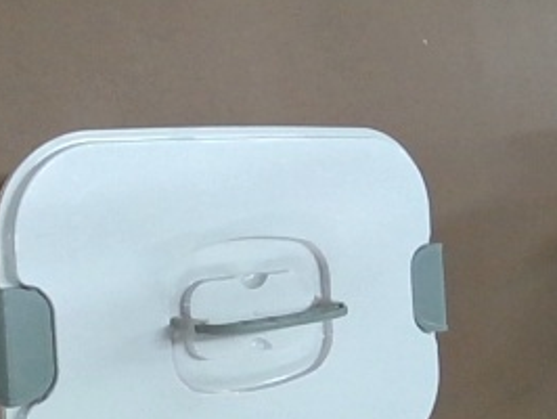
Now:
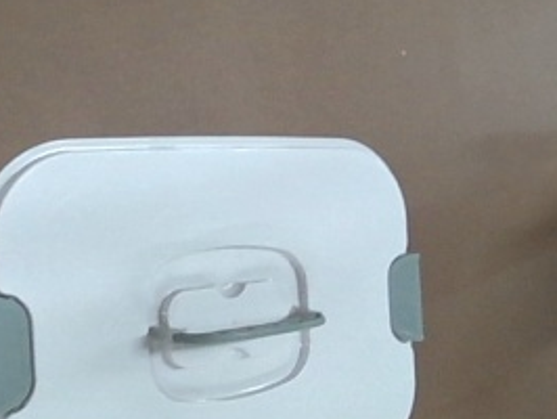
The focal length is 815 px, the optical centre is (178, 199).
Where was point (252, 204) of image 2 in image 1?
[273, 194]
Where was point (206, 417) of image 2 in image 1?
[228, 408]
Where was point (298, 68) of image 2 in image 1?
[318, 57]
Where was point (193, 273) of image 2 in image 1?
[215, 264]
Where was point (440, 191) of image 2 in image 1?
[463, 181]
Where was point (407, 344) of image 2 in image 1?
[430, 335]
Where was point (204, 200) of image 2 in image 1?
[225, 190]
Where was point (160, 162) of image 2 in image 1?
[180, 152]
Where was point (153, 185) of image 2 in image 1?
[174, 176]
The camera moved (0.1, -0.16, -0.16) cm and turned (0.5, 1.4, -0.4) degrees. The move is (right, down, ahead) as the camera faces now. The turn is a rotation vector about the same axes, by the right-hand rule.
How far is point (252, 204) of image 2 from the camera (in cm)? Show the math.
Match in image 1: (273, 194)
Lens distortion: small
With the camera's turn undone = (273, 194) rotated by (-0.5, -1.4, 0.4) degrees = (253, 202)
Parallax in y = 202 - 204 = -2 px, too small to triangulate
Depth by eye ≈ 53.6 cm
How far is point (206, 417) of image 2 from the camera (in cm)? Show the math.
Match in image 1: (228, 408)
Lens distortion: small
With the camera's turn undone = (228, 408) rotated by (-0.5, -1.4, 0.4) degrees = (207, 416)
Parallax in x = 207 - 206 = 1 px, too small to triangulate
Depth by eye ≈ 51.1 cm
